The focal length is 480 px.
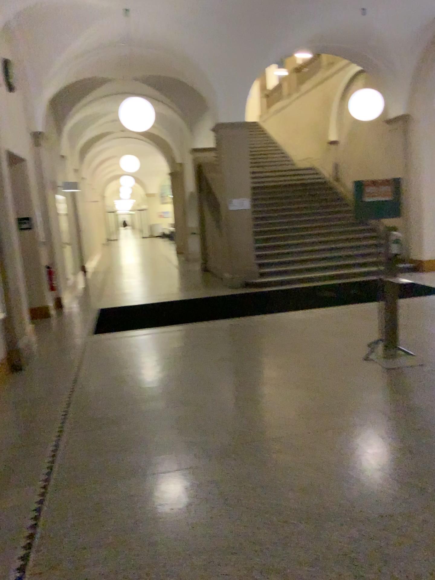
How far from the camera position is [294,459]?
307cm

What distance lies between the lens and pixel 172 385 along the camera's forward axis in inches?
181

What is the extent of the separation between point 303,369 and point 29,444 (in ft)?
8.43

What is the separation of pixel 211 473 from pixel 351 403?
1431 mm

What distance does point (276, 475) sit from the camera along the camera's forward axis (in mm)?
2910

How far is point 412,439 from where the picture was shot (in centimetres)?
324

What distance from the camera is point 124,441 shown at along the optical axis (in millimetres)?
3479

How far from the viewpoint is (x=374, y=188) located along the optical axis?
16.4 feet

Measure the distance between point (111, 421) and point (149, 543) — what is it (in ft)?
5.05

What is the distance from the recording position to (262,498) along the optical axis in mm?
2697

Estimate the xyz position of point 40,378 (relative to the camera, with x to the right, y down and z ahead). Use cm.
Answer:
(-183, 99, 500)

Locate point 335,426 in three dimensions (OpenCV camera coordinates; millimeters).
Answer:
(863, 1034, 3490)

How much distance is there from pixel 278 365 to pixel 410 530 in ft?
8.64

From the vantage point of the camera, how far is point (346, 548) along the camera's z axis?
227cm

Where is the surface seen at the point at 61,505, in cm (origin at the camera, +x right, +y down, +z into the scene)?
(-89, 128, 276)

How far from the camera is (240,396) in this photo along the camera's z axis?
420cm
